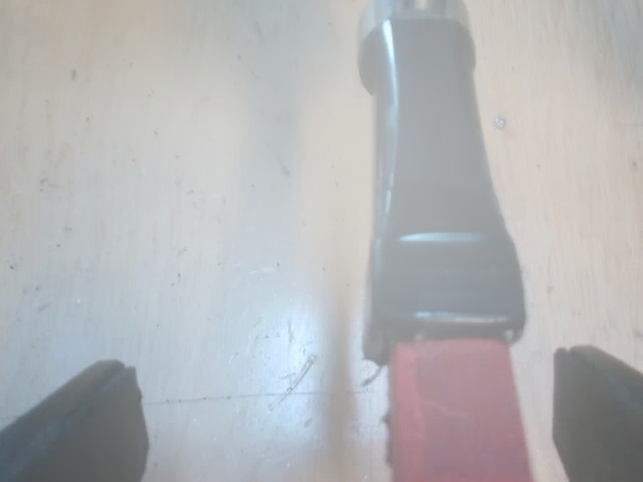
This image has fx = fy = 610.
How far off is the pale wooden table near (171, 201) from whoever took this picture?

25.8 centimetres

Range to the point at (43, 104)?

26.9 centimetres

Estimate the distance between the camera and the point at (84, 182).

25.9 centimetres

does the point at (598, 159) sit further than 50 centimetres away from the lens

no

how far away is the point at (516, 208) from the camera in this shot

26.7 centimetres

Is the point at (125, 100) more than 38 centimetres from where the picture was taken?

no

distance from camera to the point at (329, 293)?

25.0 centimetres

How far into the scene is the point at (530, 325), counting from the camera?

25.1 centimetres

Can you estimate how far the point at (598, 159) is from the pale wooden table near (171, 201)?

19.0 centimetres

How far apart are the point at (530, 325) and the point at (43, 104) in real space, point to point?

22.9 centimetres

